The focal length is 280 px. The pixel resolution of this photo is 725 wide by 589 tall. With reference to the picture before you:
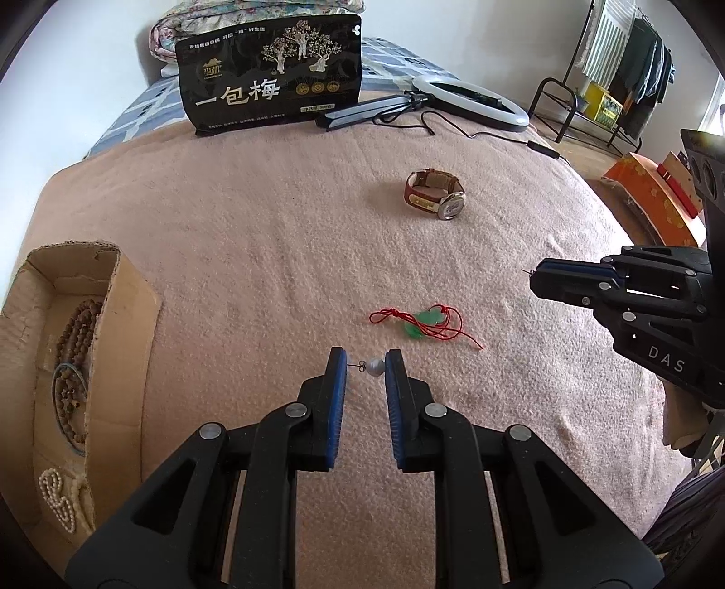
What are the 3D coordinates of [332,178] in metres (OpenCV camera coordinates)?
(-0.030, -0.105, 0.260)

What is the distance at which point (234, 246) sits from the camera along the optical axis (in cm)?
20.6

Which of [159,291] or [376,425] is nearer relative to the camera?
[376,425]

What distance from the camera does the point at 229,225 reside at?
21.6 cm

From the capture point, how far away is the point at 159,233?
0.205 metres

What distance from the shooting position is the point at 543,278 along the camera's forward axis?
0.456 ft

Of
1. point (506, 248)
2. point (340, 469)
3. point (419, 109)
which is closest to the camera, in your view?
point (340, 469)

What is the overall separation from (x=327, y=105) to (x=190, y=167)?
195mm

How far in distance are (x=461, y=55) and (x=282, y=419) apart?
193.7cm

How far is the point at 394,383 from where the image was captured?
0.315ft

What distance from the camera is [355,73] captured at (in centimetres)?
28.5

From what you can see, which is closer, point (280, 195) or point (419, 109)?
point (280, 195)

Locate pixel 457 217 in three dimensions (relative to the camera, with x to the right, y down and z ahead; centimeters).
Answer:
(9.0, -6.6, 25.2)

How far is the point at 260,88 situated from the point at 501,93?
197.8 centimetres

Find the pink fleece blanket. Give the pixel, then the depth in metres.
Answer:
[272, 254], 0.205 metres

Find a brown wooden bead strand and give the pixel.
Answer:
[73, 358]

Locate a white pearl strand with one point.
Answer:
(57,494)

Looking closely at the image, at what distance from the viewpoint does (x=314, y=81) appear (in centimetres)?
28.0

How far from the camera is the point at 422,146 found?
318 mm

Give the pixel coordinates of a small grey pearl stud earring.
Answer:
[374,366]

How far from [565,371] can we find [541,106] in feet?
7.573
